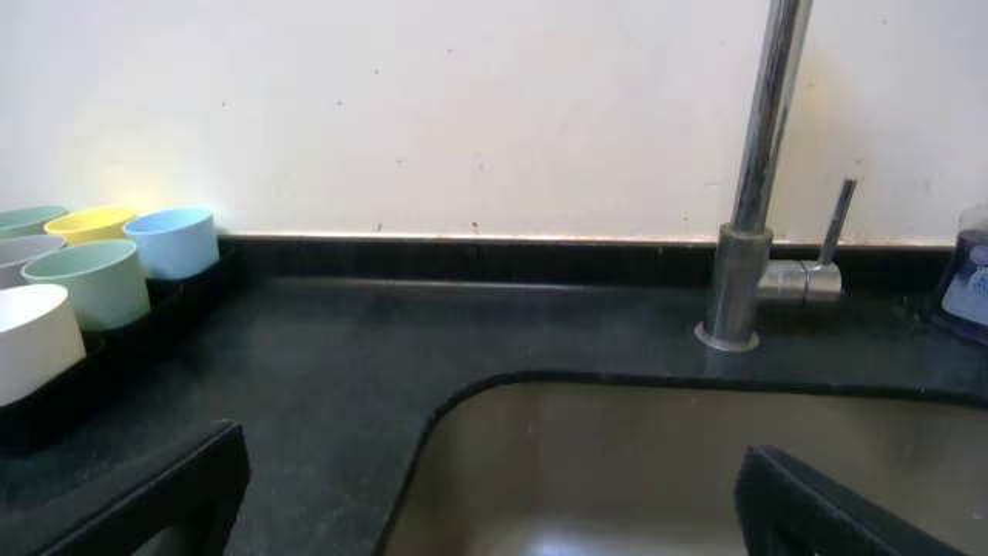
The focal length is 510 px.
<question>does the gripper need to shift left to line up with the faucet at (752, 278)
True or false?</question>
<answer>False.</answer>
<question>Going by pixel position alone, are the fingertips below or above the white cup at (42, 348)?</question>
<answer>Below.</answer>
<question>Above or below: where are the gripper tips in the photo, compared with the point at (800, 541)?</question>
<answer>Above.</answer>
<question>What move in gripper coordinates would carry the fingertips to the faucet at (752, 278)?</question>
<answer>Right 19.0 centimetres, down 10.0 centimetres, forward 26.8 centimetres.</answer>
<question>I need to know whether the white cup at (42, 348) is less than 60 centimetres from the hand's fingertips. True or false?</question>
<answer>True.</answer>
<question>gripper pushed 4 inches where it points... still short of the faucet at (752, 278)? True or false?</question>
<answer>True.</answer>
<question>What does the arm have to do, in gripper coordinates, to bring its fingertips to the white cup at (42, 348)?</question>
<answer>Left 29.8 centimetres, down 11.7 centimetres, forward 19.3 centimetres.</answer>
